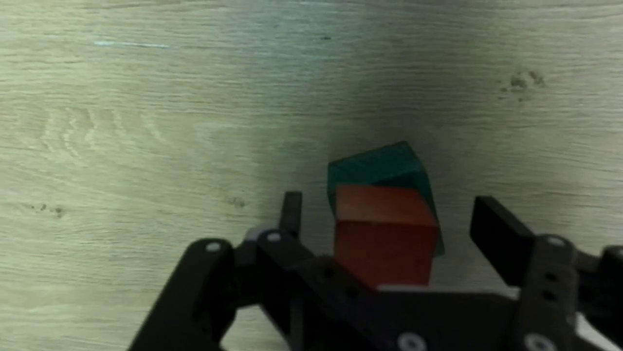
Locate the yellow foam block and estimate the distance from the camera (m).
The camera can't see the yellow foam block from here.
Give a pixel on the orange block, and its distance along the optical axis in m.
(387, 246), 0.149m
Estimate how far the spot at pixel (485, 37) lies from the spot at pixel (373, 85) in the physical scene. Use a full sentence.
Between the spot at pixel (373, 85) and the spot at pixel (485, 37), the distance is 0.066m.
